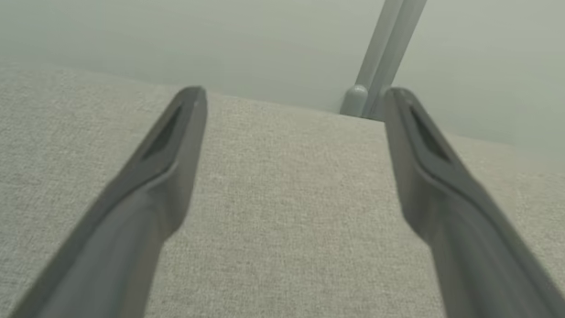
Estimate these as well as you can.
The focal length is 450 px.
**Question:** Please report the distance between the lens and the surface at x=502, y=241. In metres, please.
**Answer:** About 0.074 metres

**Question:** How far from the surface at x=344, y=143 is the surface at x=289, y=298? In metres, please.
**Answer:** About 0.165 metres

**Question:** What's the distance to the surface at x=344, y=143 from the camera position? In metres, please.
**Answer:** About 0.387 metres

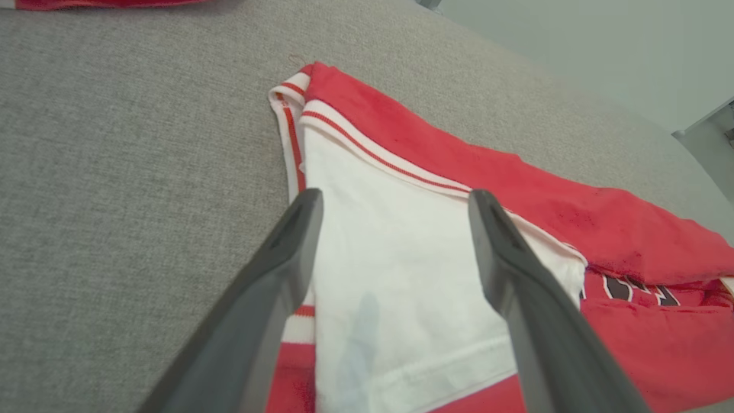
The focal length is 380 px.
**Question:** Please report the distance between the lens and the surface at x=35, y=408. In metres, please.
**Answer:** About 0.106 metres

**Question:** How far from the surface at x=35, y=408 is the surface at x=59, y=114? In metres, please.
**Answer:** About 0.102 metres

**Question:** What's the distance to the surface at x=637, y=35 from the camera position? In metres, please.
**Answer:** About 0.767 metres

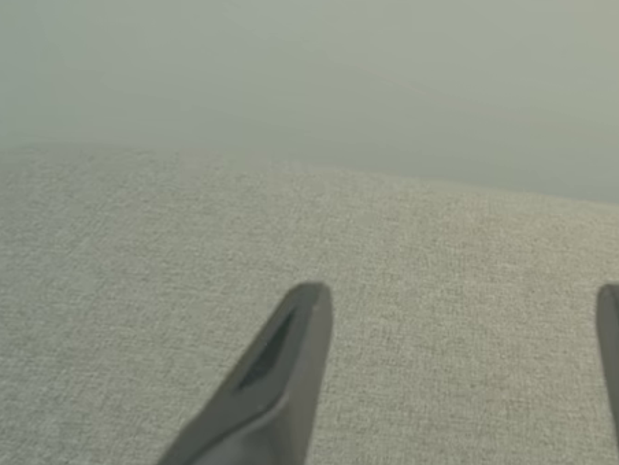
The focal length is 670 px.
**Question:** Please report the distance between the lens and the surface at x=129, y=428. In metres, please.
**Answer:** About 0.247 metres

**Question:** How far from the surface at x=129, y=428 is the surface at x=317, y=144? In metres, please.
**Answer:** About 0.530 metres

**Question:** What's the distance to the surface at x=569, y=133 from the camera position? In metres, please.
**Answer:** About 0.698 metres

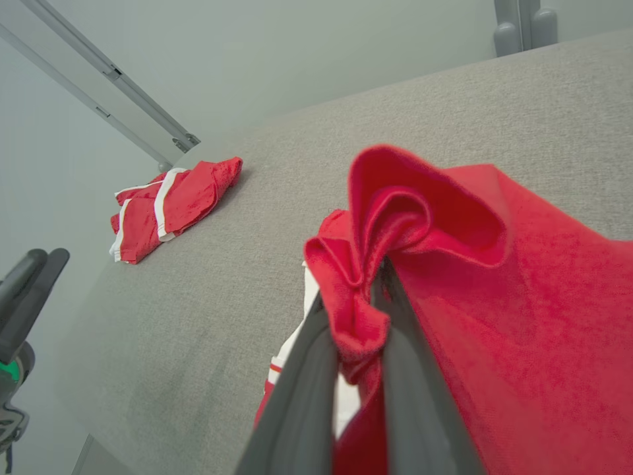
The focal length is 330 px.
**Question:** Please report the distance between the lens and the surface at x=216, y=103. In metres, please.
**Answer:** About 0.915 metres

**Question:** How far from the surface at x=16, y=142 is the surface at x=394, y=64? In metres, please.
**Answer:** About 0.834 metres

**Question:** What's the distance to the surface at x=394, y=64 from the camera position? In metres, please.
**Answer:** About 0.650 metres

